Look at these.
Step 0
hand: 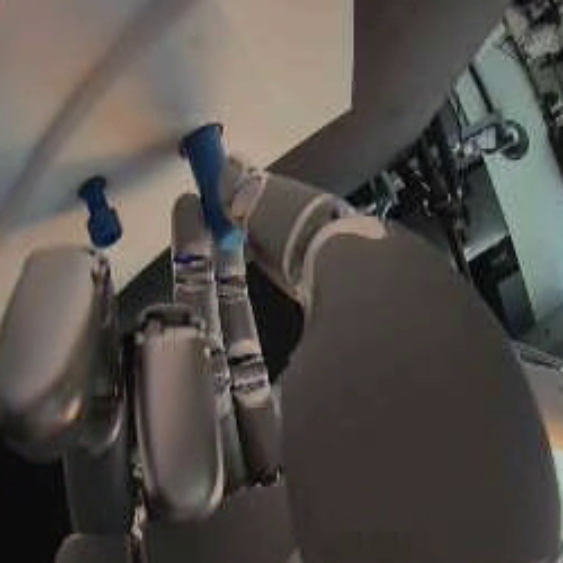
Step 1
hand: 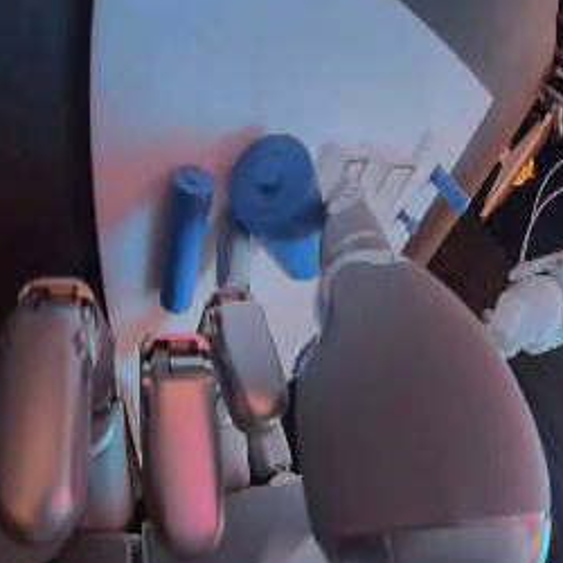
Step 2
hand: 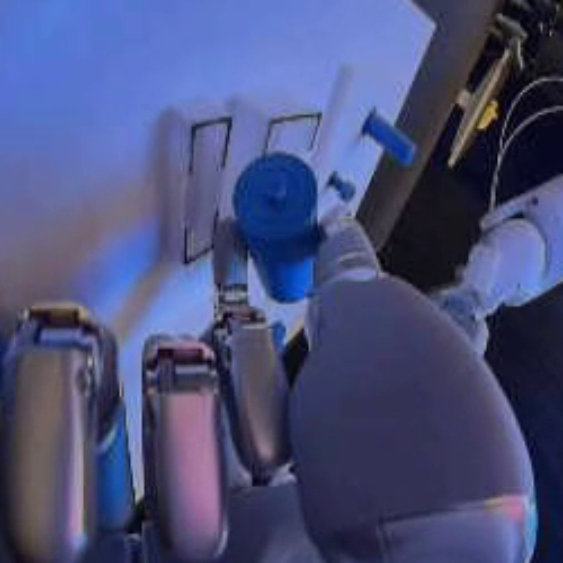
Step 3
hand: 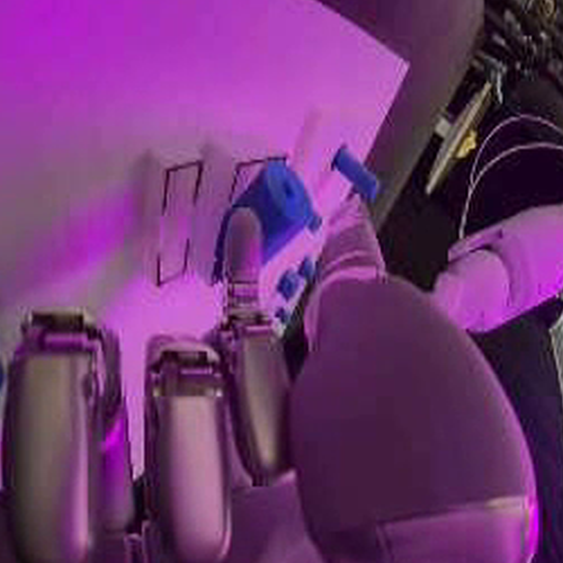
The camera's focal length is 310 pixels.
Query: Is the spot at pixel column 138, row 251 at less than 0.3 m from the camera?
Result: Yes.
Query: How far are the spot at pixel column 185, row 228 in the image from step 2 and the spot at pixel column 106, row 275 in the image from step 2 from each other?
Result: 0.038 m.
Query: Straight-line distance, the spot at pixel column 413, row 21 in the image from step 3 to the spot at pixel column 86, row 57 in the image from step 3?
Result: 0.277 m.
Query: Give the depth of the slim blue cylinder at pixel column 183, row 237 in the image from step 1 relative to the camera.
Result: 0.102 m.
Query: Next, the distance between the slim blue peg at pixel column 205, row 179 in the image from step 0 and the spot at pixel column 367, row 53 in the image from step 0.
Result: 0.116 m.
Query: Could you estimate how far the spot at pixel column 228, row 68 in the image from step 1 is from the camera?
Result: 0.092 m.
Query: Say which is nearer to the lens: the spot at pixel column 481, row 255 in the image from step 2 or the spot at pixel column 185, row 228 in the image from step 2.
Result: The spot at pixel column 185, row 228 in the image from step 2.
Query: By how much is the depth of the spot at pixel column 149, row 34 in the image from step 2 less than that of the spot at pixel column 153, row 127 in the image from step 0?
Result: 0.028 m.
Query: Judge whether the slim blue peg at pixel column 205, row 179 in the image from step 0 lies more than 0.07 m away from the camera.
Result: Yes.
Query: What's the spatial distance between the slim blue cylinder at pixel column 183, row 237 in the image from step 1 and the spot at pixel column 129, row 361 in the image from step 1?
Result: 0.077 m.
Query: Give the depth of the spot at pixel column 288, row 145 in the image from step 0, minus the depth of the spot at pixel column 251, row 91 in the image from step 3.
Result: 0.074 m.
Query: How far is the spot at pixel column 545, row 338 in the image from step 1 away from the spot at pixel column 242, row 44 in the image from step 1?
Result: 0.496 m.
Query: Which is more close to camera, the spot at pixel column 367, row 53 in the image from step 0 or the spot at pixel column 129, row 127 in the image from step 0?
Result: The spot at pixel column 129, row 127 in the image from step 0.
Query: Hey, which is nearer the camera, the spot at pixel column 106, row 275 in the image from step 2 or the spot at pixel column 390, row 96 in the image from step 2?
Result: The spot at pixel column 106, row 275 in the image from step 2.
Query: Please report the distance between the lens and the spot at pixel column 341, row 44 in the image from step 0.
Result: 0.135 m.
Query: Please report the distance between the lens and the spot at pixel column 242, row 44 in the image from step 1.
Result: 0.089 m.
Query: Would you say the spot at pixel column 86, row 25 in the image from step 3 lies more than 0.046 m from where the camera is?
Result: Yes.
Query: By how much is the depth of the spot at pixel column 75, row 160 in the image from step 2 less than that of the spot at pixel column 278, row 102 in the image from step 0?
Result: 0.073 m.
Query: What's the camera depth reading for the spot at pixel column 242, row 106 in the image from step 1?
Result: 0.105 m.
